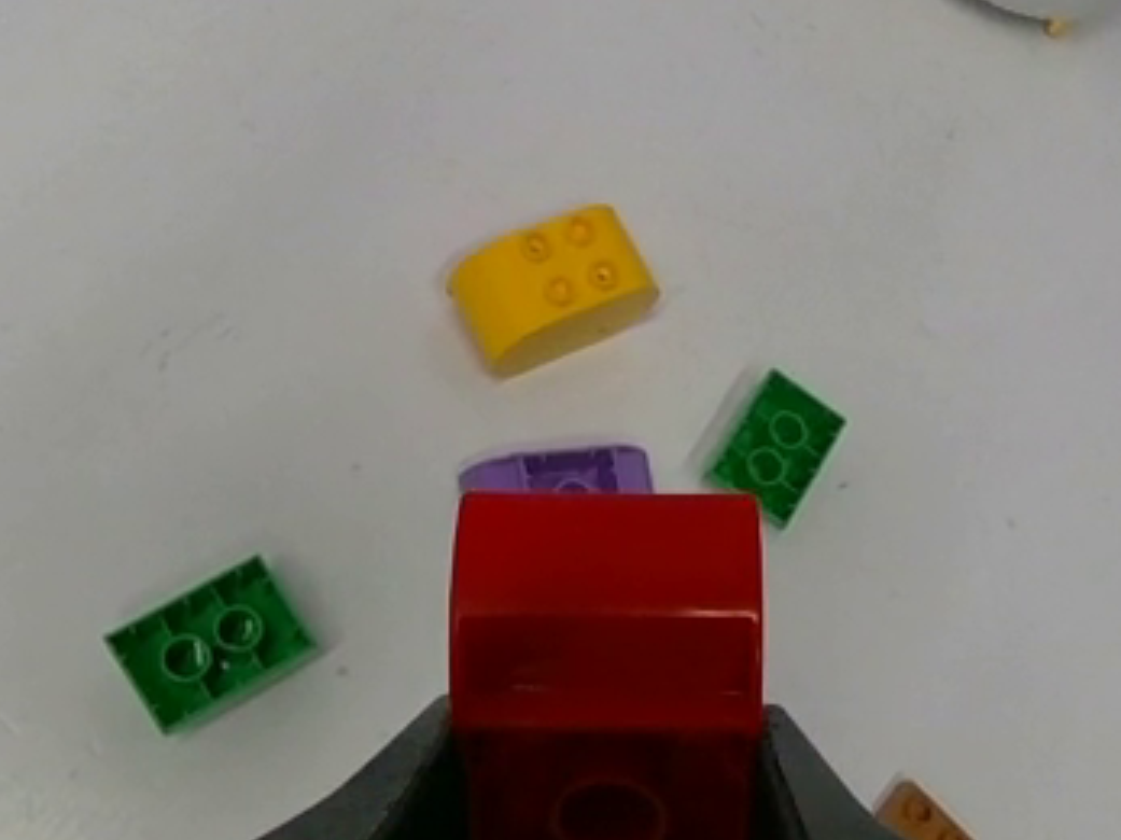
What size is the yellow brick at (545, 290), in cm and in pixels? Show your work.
True span ≈ 5.9 cm
Endpoints: (469, 329), (633, 246)
Apparent span = √((633 - 469)² + (329 - 246)²) = 184 px
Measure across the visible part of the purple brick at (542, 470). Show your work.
True span ≈ 5.8 cm
Endpoints: (466, 470), (647, 470)
Apparent span = 647 - 466 = 181 px
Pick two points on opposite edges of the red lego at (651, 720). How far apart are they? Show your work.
True span ≈ 3.1 cm
Endpoints: (453, 720), (760, 720)
Apparent span = 760 - 453 = 307 px
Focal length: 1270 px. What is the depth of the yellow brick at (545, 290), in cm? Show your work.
Distance = focal length · true span / apparent span = 1270 · 5.9 / 184 = 40.7 cm
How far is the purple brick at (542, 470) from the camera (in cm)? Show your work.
Distance = focal length · true span / apparent span = 1270 · 5.8 / 181 = 40.7 cm
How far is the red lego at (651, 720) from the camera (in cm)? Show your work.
Distance = focal length · true span / apparent span = 1270 · 3.1 / 307 = 12.8 cm
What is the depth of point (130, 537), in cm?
36.8
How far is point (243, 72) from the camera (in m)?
0.416
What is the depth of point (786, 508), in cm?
41.8
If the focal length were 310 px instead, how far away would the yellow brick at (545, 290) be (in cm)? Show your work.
Distance = focal length · true span / apparent span = 310 · 5.9 / 184 = 9.9 cm
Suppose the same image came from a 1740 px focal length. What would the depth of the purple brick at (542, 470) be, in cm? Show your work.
Distance = focal length · true span / apparent span = 1740 · 5.8 / 181 = 55.8 cm
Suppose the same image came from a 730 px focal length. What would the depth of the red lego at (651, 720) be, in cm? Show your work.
Distance = focal length · true span / apparent span = 730 · 3.1 / 307 = 7.4 cm
